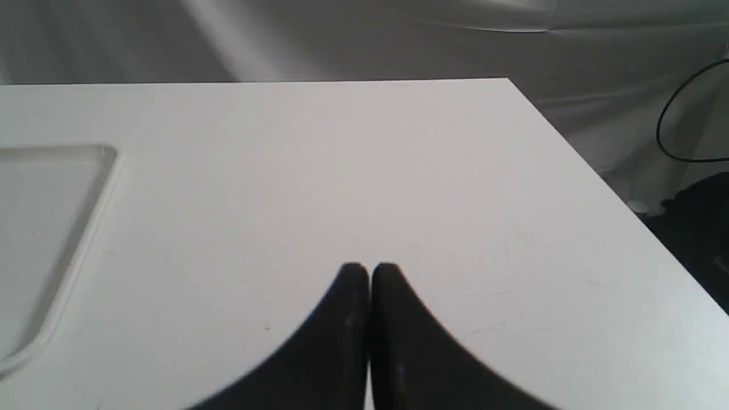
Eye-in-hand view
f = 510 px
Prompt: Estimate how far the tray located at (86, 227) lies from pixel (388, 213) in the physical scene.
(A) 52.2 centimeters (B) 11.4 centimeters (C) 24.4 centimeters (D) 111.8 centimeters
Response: C

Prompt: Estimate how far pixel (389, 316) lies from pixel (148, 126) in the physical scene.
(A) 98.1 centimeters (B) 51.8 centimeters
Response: B

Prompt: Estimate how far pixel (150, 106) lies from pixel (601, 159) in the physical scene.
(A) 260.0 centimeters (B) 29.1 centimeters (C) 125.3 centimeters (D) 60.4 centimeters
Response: C

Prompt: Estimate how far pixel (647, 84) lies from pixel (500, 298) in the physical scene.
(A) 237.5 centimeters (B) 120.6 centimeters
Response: B

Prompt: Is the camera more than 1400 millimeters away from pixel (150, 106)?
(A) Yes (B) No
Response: B

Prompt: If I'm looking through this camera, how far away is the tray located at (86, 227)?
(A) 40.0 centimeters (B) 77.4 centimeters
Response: A

